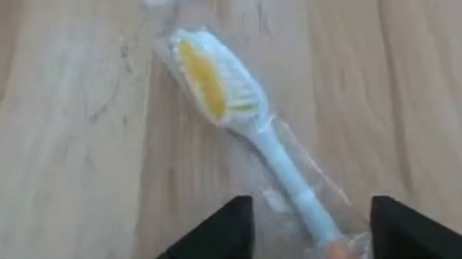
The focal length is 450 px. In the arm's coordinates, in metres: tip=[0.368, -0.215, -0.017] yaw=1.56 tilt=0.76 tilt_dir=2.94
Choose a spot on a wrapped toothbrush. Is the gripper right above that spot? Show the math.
Wrapped toothbrush: pixel (262, 143)
Going straight down, the gripper lands at: (307, 211)
Error right in the picture ≈ -0.012 m
Error up in the picture ≈ 0.015 m
Picture right, in the arm's axes = (cos(yaw), sin(yaw)) = (cos(1.56), sin(1.56)) = (0.011, 1.000)
Picture up, in the arm's axes = (-sin(yaw), cos(yaw)) = (-1.000, 0.011)
Move = error right * picture right + error up * picture up = -0.012 * (0.011, 1.000) + 0.015 * (-1.000, 0.011) = (-0.015, -0.012) m
Goal = tip + move = (0.368, -0.215) + (-0.015, -0.012) = (0.353, -0.227) m
Length of the move = sqrt((-0.015)^2 + (-0.012)^2) = 0.019 m
Lined up (within 0.02 m)? 0.019 < 0.02, so yes
